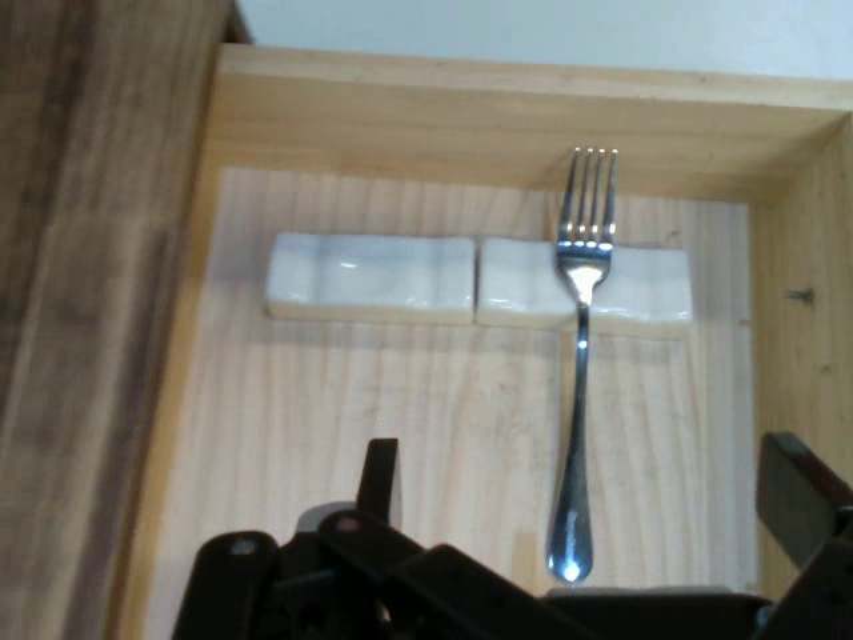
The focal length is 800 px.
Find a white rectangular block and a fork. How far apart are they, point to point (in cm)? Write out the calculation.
White rectangular block: at (341, 279), depth ≈ 40.2 cm
Fork: at (584, 236), depth ≈ 39.4 cm
Difference across the image ≈ 12.1 cm
Depth difference = 40.2 − 39.4 = 0.8 cm
Straight-line distance = √(difference across the image² + depth difference²) = √(12.1² + 0.8²) = 12.1 cm
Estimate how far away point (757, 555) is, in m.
0.376
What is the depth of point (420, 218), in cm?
43.1
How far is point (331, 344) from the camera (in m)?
0.412
